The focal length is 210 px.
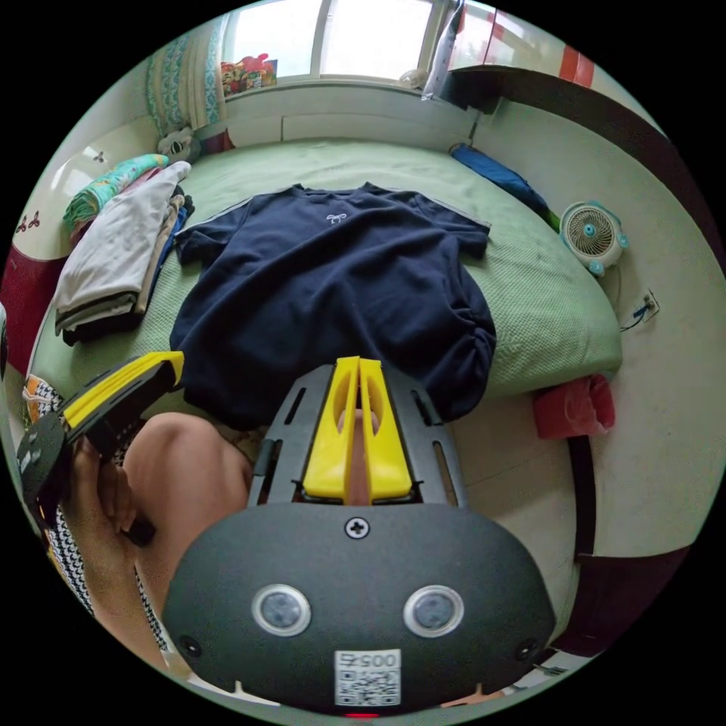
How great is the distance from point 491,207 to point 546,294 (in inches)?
14.54

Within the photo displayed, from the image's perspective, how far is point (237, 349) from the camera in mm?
222

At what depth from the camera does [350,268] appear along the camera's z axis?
256 millimetres

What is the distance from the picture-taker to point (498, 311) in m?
0.282

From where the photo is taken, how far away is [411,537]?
1.68 inches

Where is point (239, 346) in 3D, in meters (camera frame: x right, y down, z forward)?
(-0.148, -0.027, 0.223)

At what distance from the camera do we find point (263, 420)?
0.238 m

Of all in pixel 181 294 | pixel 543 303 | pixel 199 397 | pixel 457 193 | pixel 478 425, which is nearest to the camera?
pixel 199 397

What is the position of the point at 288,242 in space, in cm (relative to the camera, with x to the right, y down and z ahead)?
(-12.8, -21.1, 30.3)

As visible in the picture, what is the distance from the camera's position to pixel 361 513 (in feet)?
0.158

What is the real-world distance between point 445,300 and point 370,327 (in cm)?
10.0

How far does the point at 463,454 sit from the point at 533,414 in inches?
15.57

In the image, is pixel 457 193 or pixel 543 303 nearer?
pixel 543 303

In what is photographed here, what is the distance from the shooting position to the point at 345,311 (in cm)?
23.8

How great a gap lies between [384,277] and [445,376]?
0.147 metres

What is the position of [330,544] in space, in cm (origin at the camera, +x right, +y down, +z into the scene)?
(-0.9, 4.3, 4.1)

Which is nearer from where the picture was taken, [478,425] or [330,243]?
[330,243]

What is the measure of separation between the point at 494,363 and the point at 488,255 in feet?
0.758

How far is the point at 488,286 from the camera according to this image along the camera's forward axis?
11.73 inches

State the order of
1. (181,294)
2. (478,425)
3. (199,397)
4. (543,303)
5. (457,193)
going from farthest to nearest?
(478,425)
(457,193)
(543,303)
(181,294)
(199,397)

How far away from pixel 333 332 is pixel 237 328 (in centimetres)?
11.8

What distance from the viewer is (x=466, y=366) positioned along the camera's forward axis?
23.1 cm

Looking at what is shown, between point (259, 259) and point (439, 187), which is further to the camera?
point (439, 187)
